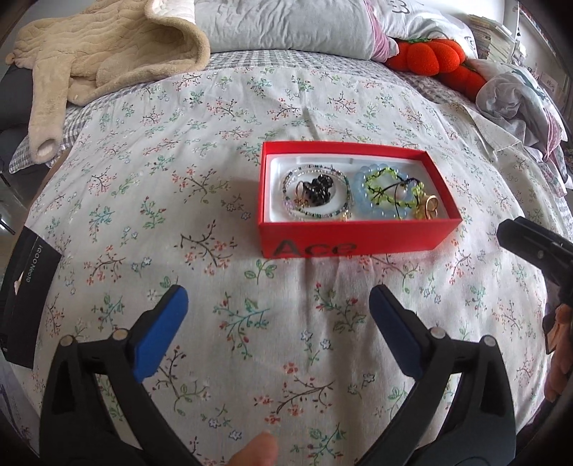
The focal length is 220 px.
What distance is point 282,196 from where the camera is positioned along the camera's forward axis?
0.602 feet

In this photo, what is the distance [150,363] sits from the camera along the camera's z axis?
6.1cm

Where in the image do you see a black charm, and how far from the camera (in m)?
[317,192], 0.170 m

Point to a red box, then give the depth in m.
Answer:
(358, 238), 0.164 m

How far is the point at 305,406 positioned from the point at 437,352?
0.118 metres

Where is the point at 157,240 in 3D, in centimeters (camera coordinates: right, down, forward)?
(-11.6, 1.4, 19.2)

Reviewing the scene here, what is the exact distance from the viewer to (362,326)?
0.153m

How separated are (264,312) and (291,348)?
37 mm

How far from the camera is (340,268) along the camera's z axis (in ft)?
0.597

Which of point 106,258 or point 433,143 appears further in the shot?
point 433,143

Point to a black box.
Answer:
(25, 294)

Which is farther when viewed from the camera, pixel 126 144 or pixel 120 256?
pixel 126 144

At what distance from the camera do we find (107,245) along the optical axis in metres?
0.189

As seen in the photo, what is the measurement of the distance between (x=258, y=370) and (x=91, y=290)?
0.598 ft

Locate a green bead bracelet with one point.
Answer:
(387,188)

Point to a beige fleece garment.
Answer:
(100,54)

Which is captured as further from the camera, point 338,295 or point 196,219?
point 196,219

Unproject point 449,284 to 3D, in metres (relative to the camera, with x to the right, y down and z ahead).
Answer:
(0.175, 0.059, 0.167)

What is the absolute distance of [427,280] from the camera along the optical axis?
0.168 metres

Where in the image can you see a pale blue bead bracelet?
[380, 212]

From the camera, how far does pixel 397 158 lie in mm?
199

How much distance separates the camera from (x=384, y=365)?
0.432 feet

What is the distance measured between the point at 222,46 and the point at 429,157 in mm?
656
